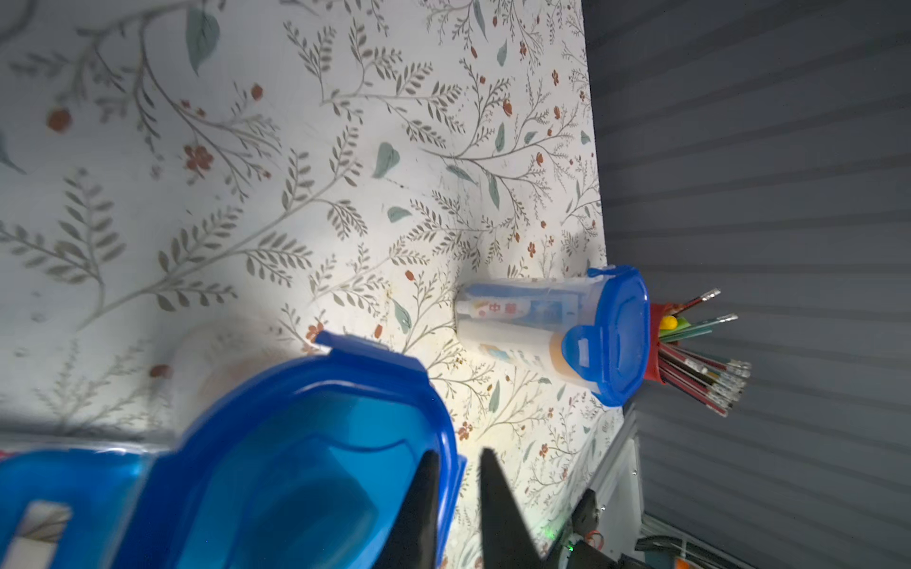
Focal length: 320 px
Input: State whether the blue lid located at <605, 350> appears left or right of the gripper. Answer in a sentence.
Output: To grasp the blue lid located at <605, 350>, the jaws have to slide right.
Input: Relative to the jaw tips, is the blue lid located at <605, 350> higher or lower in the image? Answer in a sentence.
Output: In the image, the blue lid located at <605, 350> appears higher than the jaw tips.
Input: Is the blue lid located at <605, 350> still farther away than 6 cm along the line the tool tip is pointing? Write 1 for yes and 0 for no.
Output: 1
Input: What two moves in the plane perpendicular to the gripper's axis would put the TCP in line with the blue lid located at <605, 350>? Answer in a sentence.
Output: The alignment correction needed for the blue lid located at <605, 350> in gripper coordinates is 9.3 cm to the right and 3.4 cm down.
